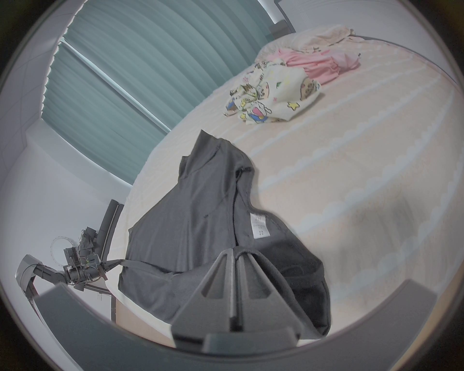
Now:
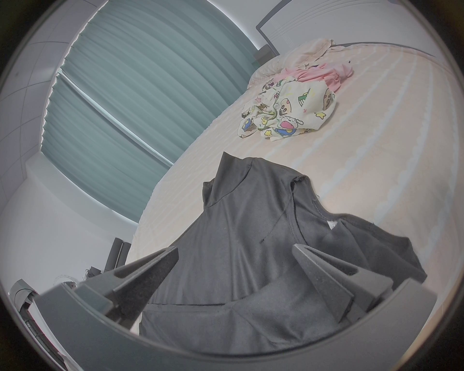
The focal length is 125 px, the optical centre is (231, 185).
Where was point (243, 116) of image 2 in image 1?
[230, 94]
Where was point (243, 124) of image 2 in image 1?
[228, 103]
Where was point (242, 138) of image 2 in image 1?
[226, 116]
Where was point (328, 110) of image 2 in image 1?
[305, 102]
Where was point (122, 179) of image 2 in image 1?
[120, 143]
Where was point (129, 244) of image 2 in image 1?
[122, 205]
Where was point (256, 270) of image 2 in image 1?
[195, 238]
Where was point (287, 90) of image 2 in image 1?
[269, 74]
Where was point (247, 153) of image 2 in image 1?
[223, 133]
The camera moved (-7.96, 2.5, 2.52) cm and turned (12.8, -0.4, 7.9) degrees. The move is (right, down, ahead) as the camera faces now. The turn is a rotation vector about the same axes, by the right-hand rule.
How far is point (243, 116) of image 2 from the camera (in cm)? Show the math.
Same point in image 1: (230, 94)
Lens distortion: too large to triangulate
Depth ≈ 41.5 cm
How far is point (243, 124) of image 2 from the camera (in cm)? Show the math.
Same point in image 1: (228, 103)
Lens distortion: too large to triangulate
Depth ≈ 38.8 cm
